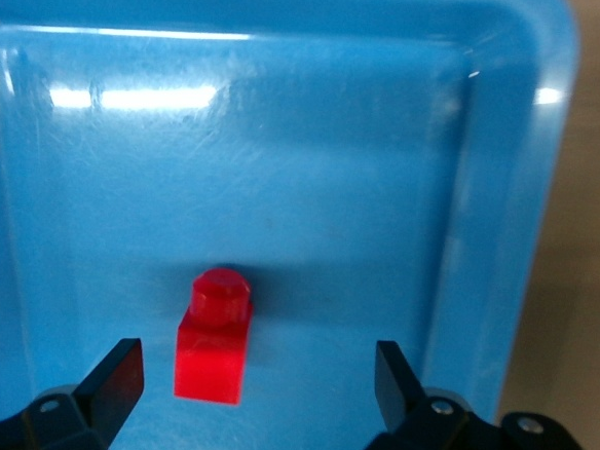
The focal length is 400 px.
Which way should you move, and how far in each direction, so you point directly at the red block?
[A] left by 0.021 m, then up by 0.009 m
[B] right by 0.021 m, then up by 0.009 m
[A]
How much more forward travel do the fingers need to be level with the blue tray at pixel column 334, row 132?
[A] 0.057 m
[B] 0.026 m
[B]
How far does the blue tray sit to either side of the jaws?
[A] right by 0.033 m
[B] left by 0.033 m
[A]
